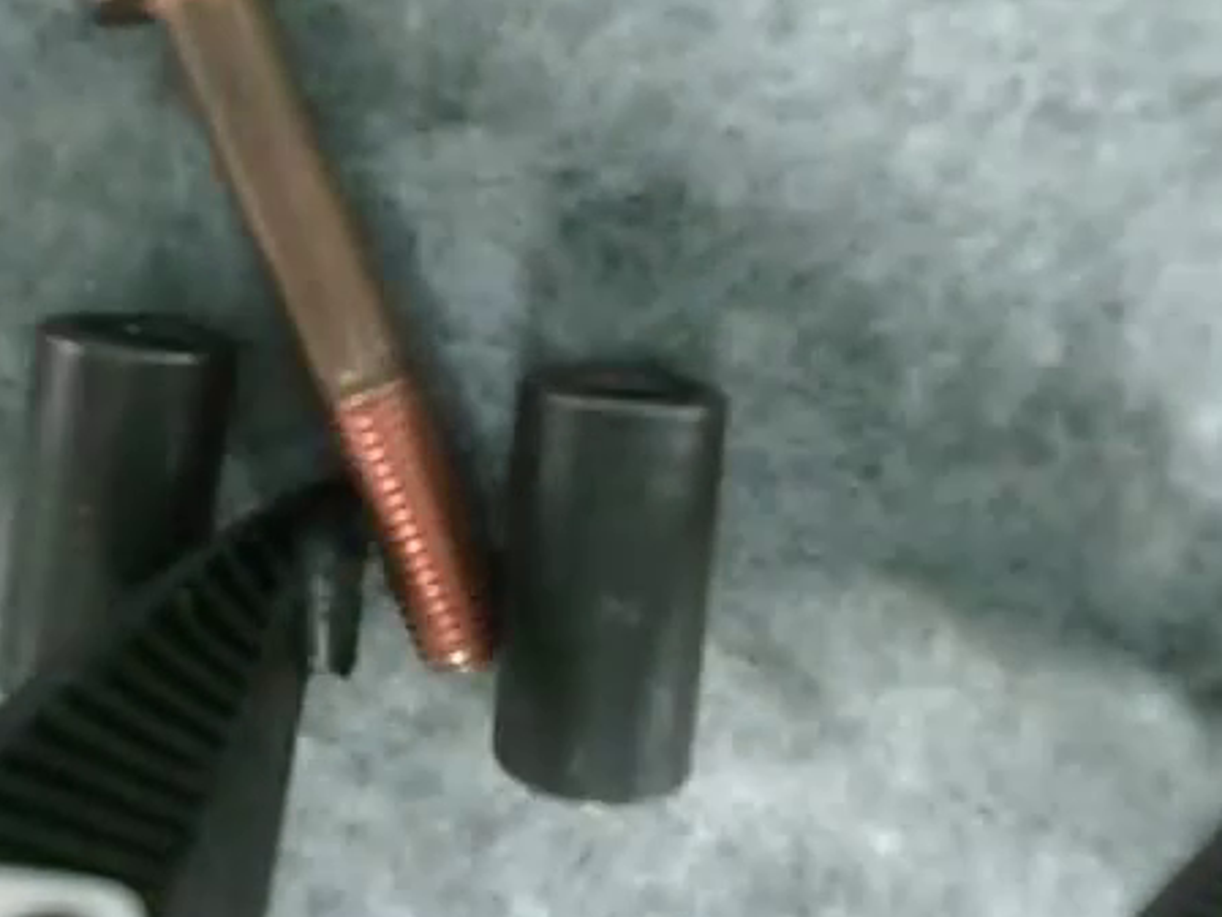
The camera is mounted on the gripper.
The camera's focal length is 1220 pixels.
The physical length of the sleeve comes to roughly 1.5 inches.
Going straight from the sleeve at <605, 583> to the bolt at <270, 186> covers 1.8 inches.
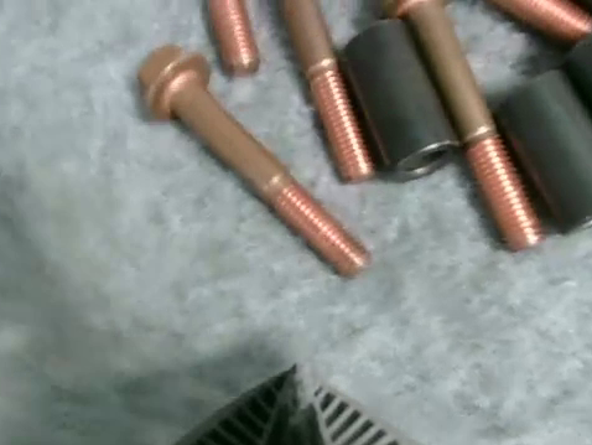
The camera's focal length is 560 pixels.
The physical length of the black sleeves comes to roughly 1.4 inches.
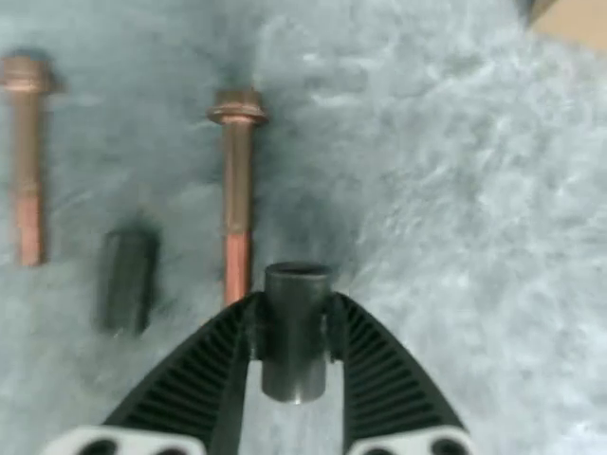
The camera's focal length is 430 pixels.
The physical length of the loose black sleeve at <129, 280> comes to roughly 1.6 inches.
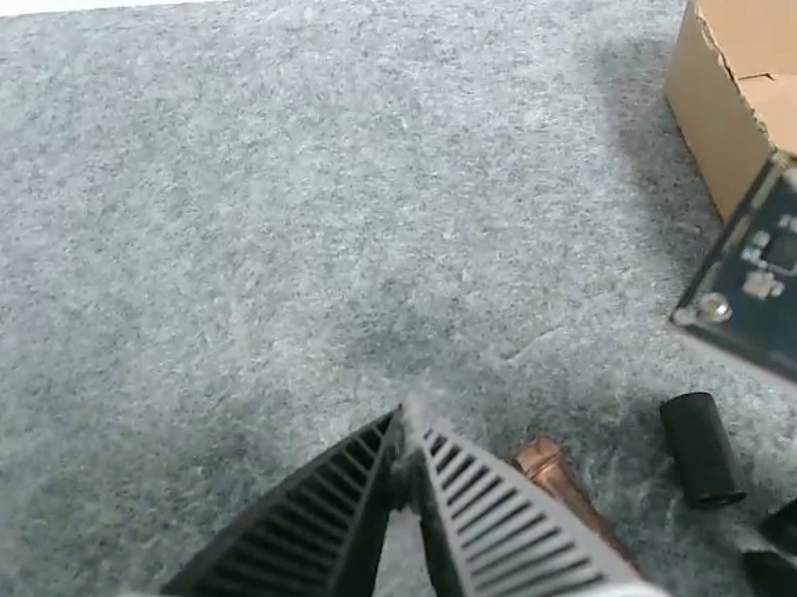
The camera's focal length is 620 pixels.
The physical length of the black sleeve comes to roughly 1.4 inches.
